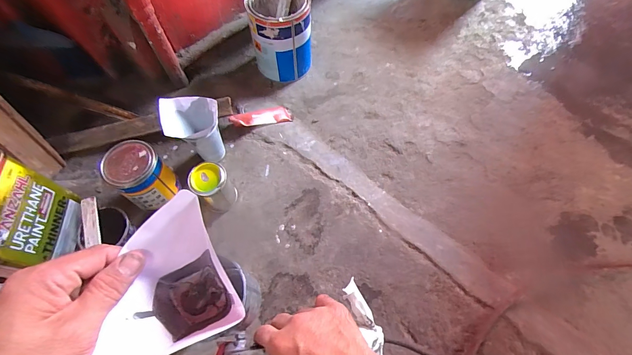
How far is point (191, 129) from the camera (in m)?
0.648
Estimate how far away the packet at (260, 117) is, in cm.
81.6
